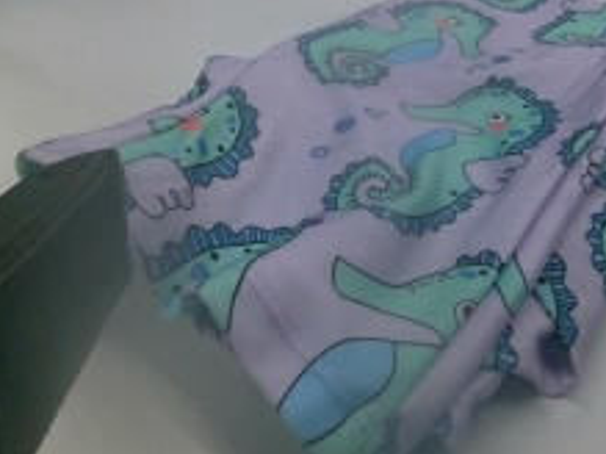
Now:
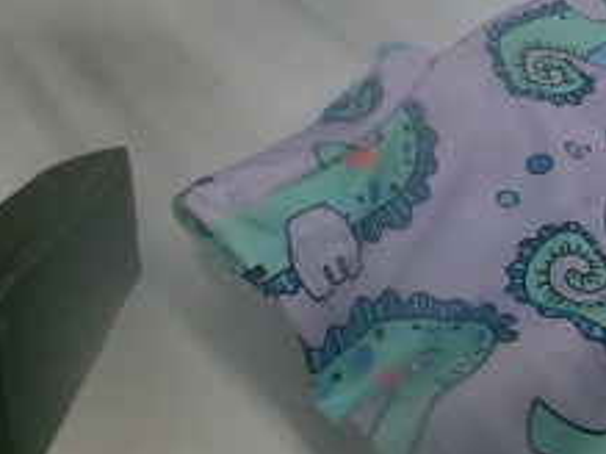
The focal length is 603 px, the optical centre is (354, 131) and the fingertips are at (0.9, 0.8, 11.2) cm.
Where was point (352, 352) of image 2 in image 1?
[190, 267]
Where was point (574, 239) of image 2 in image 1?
[373, 168]
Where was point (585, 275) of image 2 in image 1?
[382, 189]
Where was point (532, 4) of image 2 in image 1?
[336, 22]
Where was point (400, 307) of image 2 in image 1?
[232, 237]
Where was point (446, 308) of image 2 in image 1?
[273, 235]
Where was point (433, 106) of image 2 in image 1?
[253, 91]
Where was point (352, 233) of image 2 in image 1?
[183, 175]
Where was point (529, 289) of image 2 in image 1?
[340, 208]
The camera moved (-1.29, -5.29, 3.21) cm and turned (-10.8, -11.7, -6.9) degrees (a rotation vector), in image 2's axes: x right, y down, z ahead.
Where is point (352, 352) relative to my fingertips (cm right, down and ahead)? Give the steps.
In image 1: (190, 267)
Lens distortion: small
With the camera's turn undone = (190, 267) rotated by (10.8, 11.7, 6.9) degrees = (312, 136)
Parallax in y = 136 - 352 = -216 px
Pixels from centre = 136 - 131 = 5 px
Depth = (focal length · move down - pixels from centre · move ahead) / parallax = (603 · (-5.29) - 5 · 3.21) / (-216) = (-3189.87 - 16.05) / (-216) = -3205.92 / (-216) = 14.8 cm
Right of the camera = (x - centre x) · depth / focal length = (352 - 354) · 14.8 / 603 = 0.0 cm
Down from the camera = (y - centre y) · depth / focal length = (352 - 131) · 14.8 / 603 = 5.4 cm
From the fingertips = (right, down, depth) - fingertips = (0.0, 5.4, 14.8) - (0.9, 0.8, 11.2) = (-0.9, 4.6, 3.6) cm
If I closed now, would that point be between the fingertips? no
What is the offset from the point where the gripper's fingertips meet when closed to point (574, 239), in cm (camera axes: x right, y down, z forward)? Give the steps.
In image 1: (373, 168)
Lens distortion: small
With the camera's turn undone = (373, 168) rotated by (10.8, 11.7, 6.9) degrees = (502, 63)
Parallax in y = 63 - 239 = -176 px
Pixels from centre = 63 - 131 = -68 px
Depth = (focal length · move down - pixels from centre · move ahead) / parallax = (603 · (-5.29) - (-68) · 3.21) / (-176) = (-3189.87 - (-218.28)) / (-176) = -2971.59 / (-176) = 16.9 cm
Right of the camera = (x - centre x) · depth / focal length = (574 - 354) · 16.9 / 603 = 6.2 cm
Down from the camera = (y - centre y) · depth / focal length = (239 - 131) · 16.9 / 603 = 3.0 cm
From the fingertips = (right, down, depth) - fingertips = (6.2, 3.0, 16.9) - (0.9, 0.8, 11.2) = (5.3, 2.2, 5.7) cm
If I closed now, would that point be between the fingertips? no
